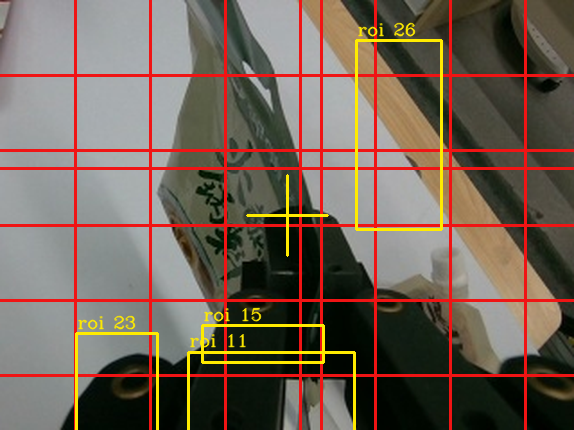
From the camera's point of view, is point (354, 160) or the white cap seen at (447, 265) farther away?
Point (354, 160)
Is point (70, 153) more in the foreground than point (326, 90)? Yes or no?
Yes
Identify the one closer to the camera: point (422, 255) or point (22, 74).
Point (22, 74)
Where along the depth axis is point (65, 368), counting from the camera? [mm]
About 273 mm
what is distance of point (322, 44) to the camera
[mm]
About 477 mm
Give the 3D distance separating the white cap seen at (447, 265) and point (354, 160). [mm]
About 227 mm
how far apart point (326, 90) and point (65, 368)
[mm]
About 375 mm
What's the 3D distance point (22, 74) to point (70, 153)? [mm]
About 91 mm
